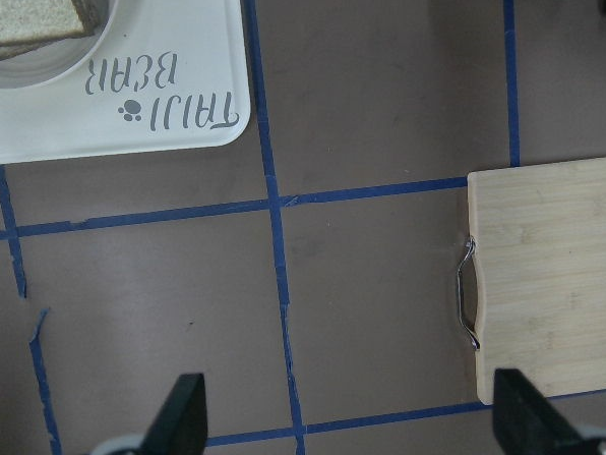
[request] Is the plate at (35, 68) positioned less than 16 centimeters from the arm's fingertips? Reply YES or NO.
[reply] NO.
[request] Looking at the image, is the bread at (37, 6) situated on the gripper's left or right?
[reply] Left.
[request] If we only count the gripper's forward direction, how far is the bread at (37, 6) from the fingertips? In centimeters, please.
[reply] Approx. 23.5 centimeters.
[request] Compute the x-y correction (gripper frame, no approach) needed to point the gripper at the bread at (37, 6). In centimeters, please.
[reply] Left by 23.0 centimeters, up by 19.5 centimeters.
